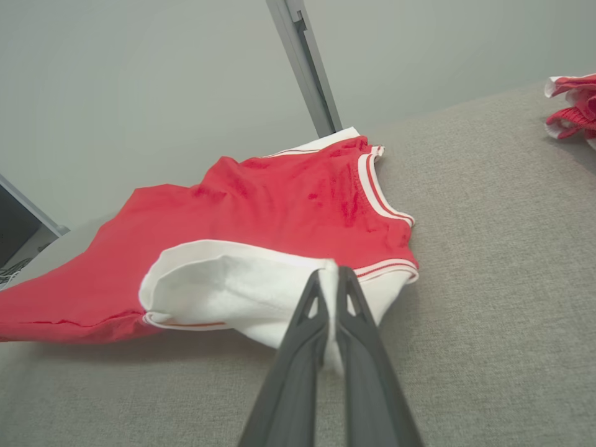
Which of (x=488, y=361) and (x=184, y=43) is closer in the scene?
(x=488, y=361)

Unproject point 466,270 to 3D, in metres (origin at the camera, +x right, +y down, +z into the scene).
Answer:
(0.111, 0.031, 0.192)

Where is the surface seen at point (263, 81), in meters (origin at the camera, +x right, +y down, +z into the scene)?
(-0.077, -0.320, 0.733)

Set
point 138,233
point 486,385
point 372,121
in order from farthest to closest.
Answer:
point 372,121
point 138,233
point 486,385

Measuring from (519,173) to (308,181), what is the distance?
189 mm

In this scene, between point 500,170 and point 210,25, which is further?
point 210,25

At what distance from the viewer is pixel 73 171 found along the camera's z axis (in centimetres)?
97.8

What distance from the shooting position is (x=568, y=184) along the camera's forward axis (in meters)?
0.213

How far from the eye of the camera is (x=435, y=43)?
0.620 meters

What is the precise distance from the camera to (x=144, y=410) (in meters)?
0.220

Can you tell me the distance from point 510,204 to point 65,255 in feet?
2.030

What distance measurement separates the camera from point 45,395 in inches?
10.78

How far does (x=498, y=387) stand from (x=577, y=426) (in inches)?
1.37

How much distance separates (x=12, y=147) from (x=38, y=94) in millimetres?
232

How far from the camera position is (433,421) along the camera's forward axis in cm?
14.4

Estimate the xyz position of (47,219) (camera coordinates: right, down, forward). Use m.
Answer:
(-0.869, -0.012, 1.131)

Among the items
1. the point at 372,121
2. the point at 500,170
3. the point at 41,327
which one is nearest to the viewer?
the point at 41,327

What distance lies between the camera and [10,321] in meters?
0.243

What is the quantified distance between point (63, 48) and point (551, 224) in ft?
3.190

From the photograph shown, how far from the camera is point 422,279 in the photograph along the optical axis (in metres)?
0.202

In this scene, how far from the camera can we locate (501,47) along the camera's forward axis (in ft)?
1.975

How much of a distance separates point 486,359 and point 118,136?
3.203 ft

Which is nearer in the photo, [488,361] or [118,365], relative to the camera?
[488,361]
